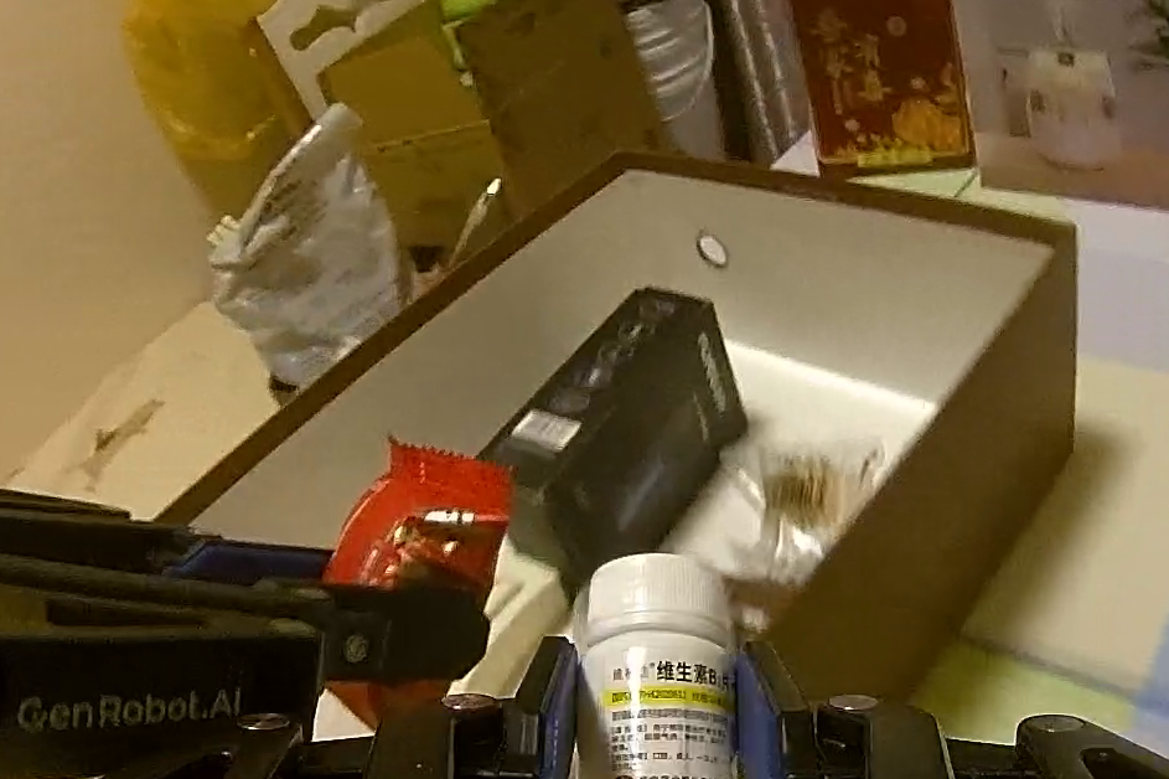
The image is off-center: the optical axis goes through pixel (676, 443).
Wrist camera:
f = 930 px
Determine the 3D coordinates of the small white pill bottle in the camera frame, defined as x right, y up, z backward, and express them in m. -0.001, -0.042, -0.126
